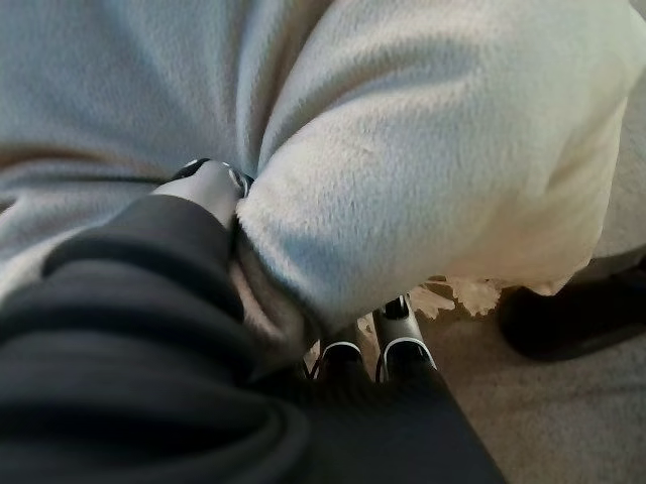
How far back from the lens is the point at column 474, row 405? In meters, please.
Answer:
Approximately 0.327 m.
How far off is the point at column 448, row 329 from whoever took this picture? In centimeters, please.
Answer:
Approximately 35.1 cm.
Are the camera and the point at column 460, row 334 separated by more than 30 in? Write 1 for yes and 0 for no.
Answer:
0
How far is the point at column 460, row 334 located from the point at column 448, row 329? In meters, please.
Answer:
Approximately 0.013 m.
